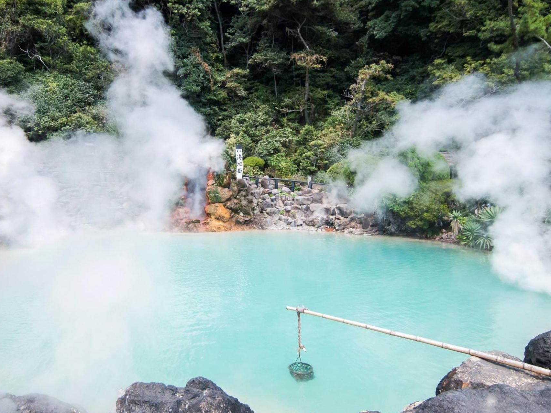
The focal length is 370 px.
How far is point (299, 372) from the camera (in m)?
3.928
